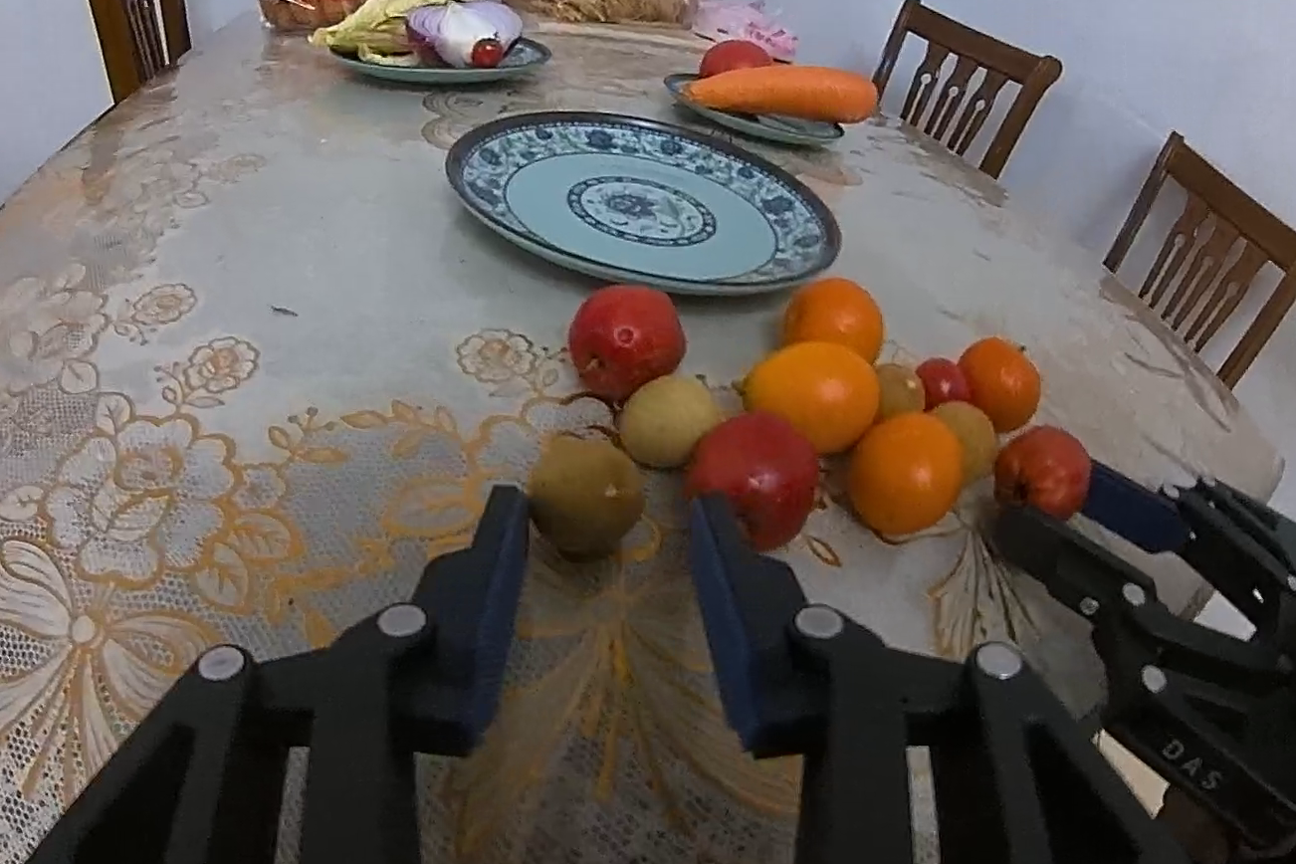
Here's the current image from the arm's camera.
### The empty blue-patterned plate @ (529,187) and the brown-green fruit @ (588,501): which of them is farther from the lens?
The empty blue-patterned plate, it's more distant.

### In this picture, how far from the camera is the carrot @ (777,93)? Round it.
Approximately 39 cm.

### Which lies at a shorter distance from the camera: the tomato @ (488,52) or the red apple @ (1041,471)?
The nearer one is the red apple.

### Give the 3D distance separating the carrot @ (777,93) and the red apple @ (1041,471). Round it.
Somewhere around 34 cm.

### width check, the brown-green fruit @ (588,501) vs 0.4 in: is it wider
yes

